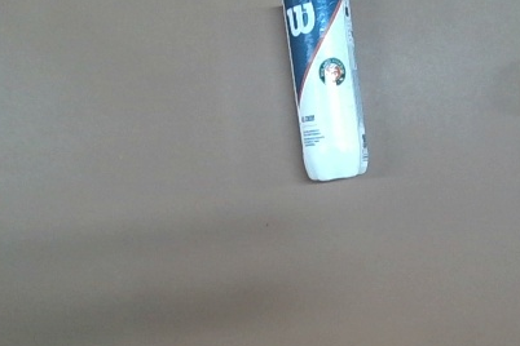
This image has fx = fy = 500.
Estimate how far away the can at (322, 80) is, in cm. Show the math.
Physical span ~ 7.1 cm
Endpoints: (293, 84), (357, 76)
Apparent span = sqrt((357 - 293)**2 + (84 - 76)**2) = 64 px
Distance from the camera = focal length * physical span / apparent span = 500 * 7.1 / 64 = 55.5 cm
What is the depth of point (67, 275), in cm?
64.1
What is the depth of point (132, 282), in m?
0.644
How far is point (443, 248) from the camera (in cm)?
64.1
